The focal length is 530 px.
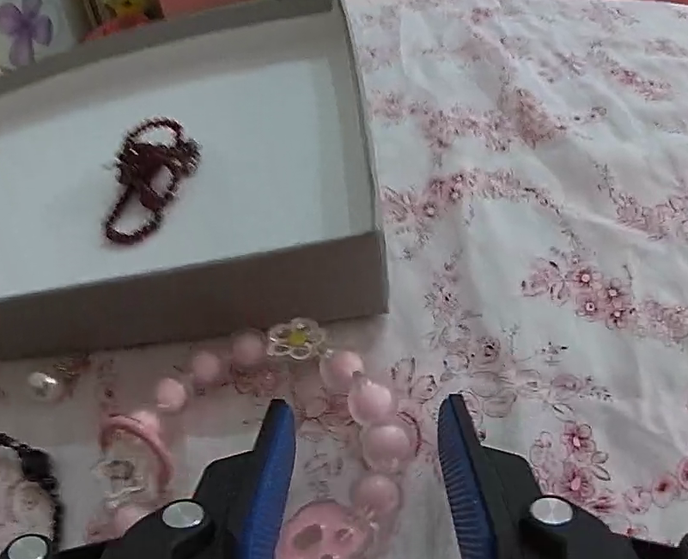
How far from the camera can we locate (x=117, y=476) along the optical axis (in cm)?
12.8

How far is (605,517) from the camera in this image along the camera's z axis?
109 mm

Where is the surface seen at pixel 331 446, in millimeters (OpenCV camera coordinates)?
(-3, 44, 136)

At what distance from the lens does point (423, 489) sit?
124 millimetres

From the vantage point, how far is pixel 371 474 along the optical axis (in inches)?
5.05

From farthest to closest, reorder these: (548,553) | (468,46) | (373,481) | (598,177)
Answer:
(468,46), (598,177), (373,481), (548,553)

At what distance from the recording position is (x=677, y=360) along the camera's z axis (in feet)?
0.44

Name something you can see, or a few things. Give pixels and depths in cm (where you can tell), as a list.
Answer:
- pink bead necklace (369, 410)
- grey tray (94, 315): 14.7 cm
- floral bedspread (670, 255): 15.9 cm

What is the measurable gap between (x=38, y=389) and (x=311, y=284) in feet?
0.32

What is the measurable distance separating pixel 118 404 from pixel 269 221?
85mm

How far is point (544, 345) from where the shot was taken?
14.5cm

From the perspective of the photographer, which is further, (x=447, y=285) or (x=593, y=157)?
(x=593, y=157)

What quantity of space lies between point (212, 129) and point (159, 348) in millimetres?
123

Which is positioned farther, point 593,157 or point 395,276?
point 593,157

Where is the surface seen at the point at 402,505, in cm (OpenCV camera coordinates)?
(1.4, 5.6, 12.2)

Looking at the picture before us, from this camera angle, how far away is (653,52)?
0.26m

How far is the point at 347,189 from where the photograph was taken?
0.651ft

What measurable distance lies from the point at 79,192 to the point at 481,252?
18.3 cm
